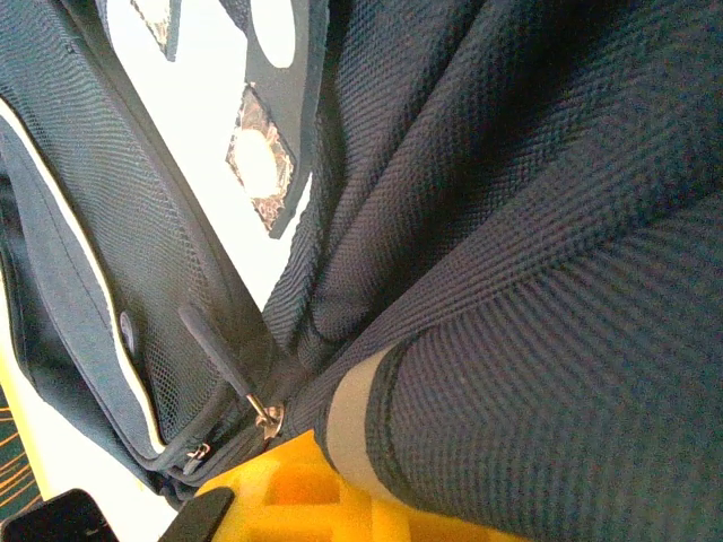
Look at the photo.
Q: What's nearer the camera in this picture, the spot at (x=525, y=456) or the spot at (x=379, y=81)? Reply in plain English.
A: In the comparison between the spot at (x=525, y=456) and the spot at (x=379, y=81), the closer to the camera is the spot at (x=525, y=456).
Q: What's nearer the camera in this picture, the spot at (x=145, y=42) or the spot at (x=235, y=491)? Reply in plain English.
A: In the comparison between the spot at (x=145, y=42) and the spot at (x=235, y=491), the closer to the camera is the spot at (x=235, y=491).
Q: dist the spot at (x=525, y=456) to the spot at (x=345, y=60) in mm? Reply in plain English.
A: The Euclidean distance from the spot at (x=525, y=456) to the spot at (x=345, y=60) measures 67 mm.
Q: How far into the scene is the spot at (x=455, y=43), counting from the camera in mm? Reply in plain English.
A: Along the camera's viewing axis, the spot at (x=455, y=43) is 63 mm out.
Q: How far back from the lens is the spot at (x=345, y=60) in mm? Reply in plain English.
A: Seen from the camera, the spot at (x=345, y=60) lies at a depth of 77 mm.
